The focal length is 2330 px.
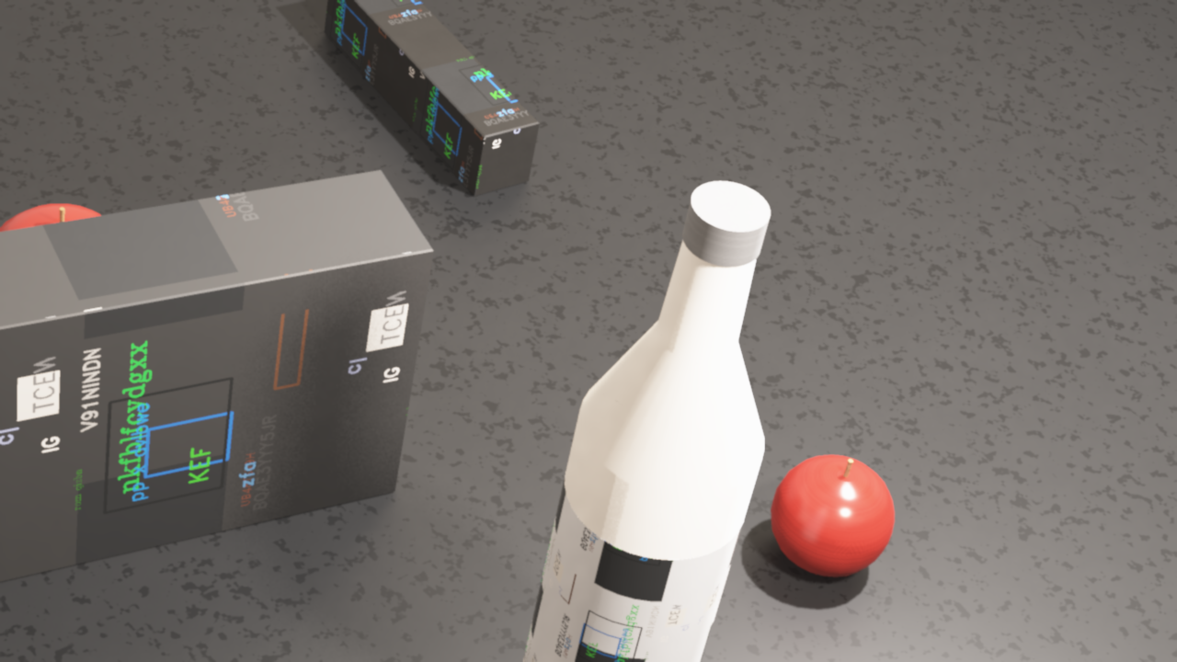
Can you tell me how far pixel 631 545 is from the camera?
3.059 ft

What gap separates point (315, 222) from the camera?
3.449ft

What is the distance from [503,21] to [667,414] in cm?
63.0

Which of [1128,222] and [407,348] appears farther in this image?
[1128,222]

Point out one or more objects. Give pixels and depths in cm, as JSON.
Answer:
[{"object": "bottle", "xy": [661, 463], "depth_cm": 90.8}]

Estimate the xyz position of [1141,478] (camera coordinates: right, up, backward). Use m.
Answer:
(0.297, -0.079, -1.253)

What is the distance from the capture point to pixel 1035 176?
1452mm

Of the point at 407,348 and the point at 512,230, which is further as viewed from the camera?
the point at 512,230

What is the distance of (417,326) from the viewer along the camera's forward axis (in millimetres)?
1079

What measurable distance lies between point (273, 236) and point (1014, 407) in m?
0.453

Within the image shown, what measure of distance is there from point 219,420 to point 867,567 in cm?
33.4

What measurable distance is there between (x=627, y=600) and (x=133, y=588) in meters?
0.257

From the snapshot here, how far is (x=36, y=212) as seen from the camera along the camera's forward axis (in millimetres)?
1155

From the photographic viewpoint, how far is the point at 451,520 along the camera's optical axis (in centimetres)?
114.2

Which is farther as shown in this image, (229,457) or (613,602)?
(229,457)

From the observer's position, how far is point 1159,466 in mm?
1262

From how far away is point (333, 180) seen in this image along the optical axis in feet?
3.531

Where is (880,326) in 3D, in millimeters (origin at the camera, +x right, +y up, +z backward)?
(164, 2, -1313)
